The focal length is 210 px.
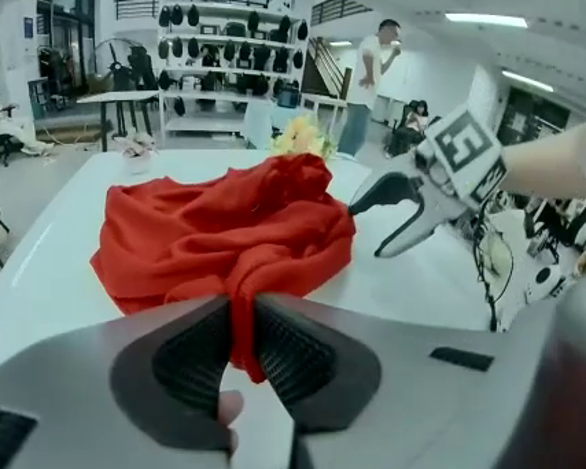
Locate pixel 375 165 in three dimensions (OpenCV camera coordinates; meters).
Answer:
(1.291, -1.007, 3.046)

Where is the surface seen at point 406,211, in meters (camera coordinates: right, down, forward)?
(0.267, -0.044, 0.473)

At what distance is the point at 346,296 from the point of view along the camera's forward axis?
0.882 feet

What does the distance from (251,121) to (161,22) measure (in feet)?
5.71

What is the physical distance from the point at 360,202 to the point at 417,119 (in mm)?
4496

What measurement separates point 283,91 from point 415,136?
2.72 m

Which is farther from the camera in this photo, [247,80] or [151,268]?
[247,80]

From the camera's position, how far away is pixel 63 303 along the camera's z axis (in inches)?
5.80

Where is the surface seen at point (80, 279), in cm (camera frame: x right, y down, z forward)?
(-25.2, 7.1, 17.5)

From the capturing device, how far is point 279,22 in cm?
196.8

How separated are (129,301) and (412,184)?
1.146ft

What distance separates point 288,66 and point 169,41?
169.7cm

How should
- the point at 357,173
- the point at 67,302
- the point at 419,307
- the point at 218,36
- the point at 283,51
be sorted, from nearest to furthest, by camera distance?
the point at 67,302
the point at 419,307
the point at 357,173
the point at 218,36
the point at 283,51

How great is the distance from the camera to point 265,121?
1902mm

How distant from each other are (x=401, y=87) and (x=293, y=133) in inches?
246.29

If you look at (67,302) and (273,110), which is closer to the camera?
(67,302)

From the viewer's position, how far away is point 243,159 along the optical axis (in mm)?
499

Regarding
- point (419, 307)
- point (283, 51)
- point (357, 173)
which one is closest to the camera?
point (419, 307)

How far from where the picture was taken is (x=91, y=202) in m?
0.26

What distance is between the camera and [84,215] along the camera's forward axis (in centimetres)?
23.3

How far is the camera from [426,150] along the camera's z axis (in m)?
0.22

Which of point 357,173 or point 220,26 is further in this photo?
point 220,26

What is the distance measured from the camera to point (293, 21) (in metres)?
1.93
